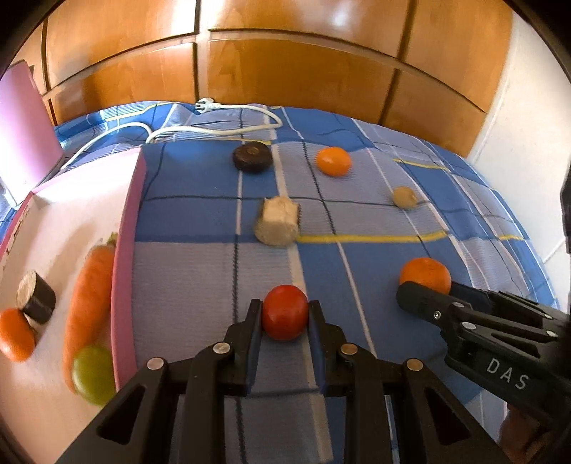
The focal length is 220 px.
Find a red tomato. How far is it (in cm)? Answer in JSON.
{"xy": [284, 317], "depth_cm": 10.5}
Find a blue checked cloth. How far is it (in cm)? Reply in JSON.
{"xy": [200, 193], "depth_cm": 18.3}
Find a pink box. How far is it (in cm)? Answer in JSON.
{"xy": [125, 250], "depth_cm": 11.4}
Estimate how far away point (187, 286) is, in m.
0.128
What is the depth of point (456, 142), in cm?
42.9
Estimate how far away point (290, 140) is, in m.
0.251
